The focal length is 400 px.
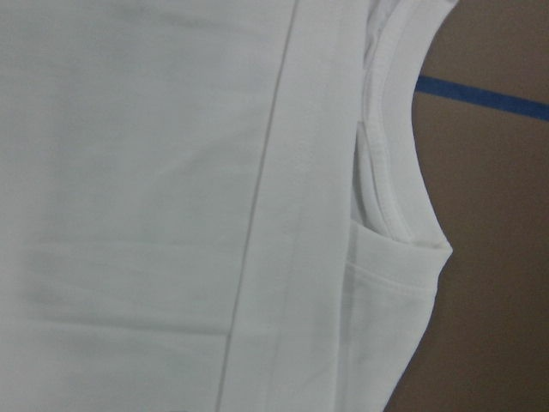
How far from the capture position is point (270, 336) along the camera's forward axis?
0.628 feet

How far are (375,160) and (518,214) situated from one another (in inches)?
3.44

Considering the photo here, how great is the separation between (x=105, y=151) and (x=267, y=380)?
0.14 m

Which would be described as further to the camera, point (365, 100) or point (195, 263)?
point (365, 100)

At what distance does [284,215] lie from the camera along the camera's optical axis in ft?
0.65

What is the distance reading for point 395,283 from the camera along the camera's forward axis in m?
0.20

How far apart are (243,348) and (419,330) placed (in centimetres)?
9.0

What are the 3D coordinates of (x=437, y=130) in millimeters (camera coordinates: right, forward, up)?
(90, 219, 41)

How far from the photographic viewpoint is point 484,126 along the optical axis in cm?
22.3

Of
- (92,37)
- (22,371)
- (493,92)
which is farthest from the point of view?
(493,92)

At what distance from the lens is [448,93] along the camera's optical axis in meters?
0.22

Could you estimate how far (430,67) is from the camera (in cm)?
22.3

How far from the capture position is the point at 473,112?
0.22 meters

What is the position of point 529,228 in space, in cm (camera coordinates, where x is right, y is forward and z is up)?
(14.1, 21.9, -1.3)

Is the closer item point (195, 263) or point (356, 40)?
point (195, 263)

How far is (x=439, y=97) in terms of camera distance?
0.22m

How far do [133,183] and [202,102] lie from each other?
0.175 ft

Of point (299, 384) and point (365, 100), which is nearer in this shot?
point (299, 384)

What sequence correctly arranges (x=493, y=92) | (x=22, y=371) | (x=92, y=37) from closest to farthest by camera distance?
(x=22, y=371) → (x=92, y=37) → (x=493, y=92)

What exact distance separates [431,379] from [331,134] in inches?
5.36

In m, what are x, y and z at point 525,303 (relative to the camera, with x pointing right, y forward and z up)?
(0.135, 0.214, -0.053)

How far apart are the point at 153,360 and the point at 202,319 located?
0.093ft

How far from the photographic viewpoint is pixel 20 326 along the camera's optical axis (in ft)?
0.59
